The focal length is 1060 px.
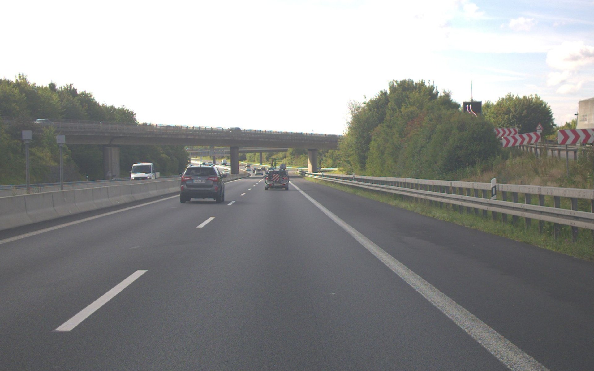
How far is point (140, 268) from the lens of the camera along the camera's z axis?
1633 centimetres

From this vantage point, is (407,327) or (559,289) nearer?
(407,327)

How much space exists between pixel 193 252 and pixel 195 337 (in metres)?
9.67

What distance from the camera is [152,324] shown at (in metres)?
10.4

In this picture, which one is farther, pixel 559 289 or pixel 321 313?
pixel 559 289

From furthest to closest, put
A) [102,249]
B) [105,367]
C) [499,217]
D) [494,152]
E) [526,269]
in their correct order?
1. [494,152]
2. [499,217]
3. [102,249]
4. [526,269]
5. [105,367]

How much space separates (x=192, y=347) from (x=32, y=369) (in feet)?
5.01

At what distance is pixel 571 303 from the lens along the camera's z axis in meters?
12.2

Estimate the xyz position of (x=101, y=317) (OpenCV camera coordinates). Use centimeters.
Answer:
(-199, 139, 1093)

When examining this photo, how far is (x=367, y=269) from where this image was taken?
16.2m

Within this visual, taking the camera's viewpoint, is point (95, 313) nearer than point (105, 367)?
No

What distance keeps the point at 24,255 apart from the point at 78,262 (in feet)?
5.60

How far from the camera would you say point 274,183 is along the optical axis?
259ft

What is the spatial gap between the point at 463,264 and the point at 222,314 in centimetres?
710

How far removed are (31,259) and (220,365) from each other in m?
9.82

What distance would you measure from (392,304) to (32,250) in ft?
30.1

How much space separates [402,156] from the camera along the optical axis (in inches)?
3138

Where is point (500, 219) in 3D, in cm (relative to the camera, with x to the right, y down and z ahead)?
(578, 107, 2979)

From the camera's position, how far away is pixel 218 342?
9492 mm

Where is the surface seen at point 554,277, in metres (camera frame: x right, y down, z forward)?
(3.73, 1.37, 15.24)

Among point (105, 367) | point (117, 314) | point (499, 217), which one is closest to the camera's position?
point (105, 367)

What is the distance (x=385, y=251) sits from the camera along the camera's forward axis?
772 inches

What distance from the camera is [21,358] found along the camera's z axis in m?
8.47
